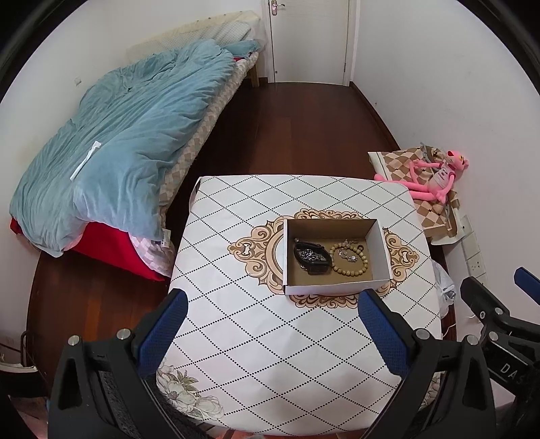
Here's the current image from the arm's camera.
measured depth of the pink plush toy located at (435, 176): 67.0 centimeters
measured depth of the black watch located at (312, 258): 37.5 centimeters
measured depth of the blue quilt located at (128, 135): 42.4 centimeters
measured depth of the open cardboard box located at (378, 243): 35.0 centimeters
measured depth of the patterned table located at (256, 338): 32.7 centimeters
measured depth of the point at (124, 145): 40.2 centimeters
